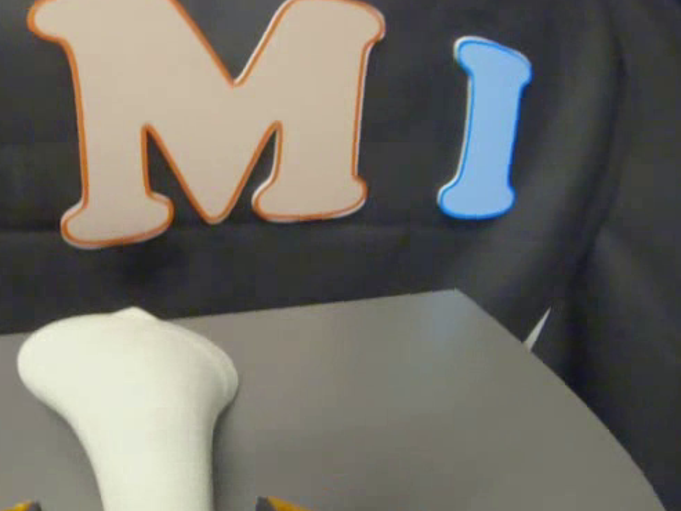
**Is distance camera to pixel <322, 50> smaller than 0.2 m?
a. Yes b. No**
b.

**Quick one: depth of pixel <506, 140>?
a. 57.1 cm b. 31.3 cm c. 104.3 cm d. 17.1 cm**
a.

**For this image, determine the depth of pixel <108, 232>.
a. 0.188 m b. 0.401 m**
b.

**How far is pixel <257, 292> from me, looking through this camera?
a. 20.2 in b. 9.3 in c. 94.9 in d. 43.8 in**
a.

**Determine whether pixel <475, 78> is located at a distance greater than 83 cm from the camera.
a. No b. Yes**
a.

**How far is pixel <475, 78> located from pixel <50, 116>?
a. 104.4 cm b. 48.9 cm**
b.

